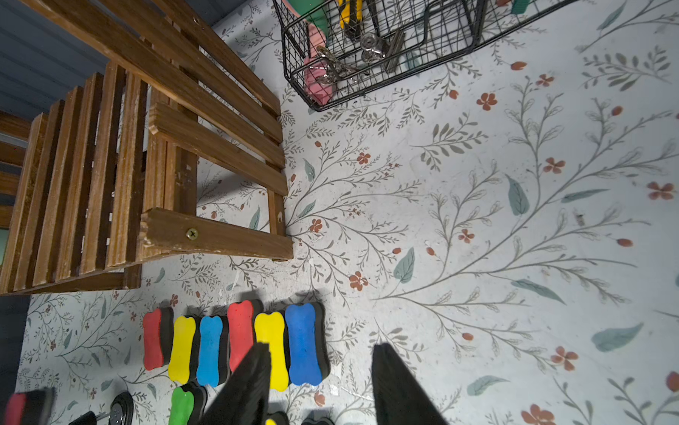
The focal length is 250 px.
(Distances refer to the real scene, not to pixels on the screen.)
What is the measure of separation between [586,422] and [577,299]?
78 millimetres

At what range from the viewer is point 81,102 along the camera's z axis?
27.4cm

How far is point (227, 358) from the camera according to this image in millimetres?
296

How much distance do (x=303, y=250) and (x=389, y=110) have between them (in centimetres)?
18.0

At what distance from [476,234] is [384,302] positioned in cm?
10.4

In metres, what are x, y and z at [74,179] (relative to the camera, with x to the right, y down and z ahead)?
(-0.265, -0.030, 0.236)

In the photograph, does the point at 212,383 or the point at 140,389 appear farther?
the point at 140,389

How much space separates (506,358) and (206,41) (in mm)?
373

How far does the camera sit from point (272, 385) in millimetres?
259

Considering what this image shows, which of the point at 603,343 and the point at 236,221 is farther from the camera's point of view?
the point at 236,221

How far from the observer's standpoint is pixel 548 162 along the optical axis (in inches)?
9.08

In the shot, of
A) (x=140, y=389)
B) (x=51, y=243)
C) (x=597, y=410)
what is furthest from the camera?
(x=140, y=389)

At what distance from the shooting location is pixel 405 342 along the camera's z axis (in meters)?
0.24

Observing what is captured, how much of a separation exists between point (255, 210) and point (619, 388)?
0.36 m

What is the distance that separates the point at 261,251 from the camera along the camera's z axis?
0.803ft

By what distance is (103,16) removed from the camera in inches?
5.80

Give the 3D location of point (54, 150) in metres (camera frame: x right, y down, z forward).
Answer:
(-0.332, -0.067, 0.273)

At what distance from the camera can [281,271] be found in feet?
1.00

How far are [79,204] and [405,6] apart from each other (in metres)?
0.41

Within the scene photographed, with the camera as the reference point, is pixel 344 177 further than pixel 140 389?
No

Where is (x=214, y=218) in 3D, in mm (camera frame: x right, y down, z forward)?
(-183, 8, 359)

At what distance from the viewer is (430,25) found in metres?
0.29

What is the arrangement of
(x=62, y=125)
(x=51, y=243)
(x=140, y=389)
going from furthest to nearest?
(x=140, y=389) > (x=62, y=125) > (x=51, y=243)
